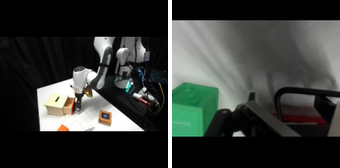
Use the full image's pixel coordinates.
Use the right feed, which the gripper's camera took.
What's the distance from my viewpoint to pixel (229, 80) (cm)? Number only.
17.1

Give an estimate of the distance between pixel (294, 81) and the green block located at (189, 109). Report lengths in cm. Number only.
14.1

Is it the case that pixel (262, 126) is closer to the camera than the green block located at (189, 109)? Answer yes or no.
yes

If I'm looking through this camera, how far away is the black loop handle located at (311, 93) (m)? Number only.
0.136

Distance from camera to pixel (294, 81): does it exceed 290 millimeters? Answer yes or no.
no

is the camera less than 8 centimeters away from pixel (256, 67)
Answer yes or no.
no

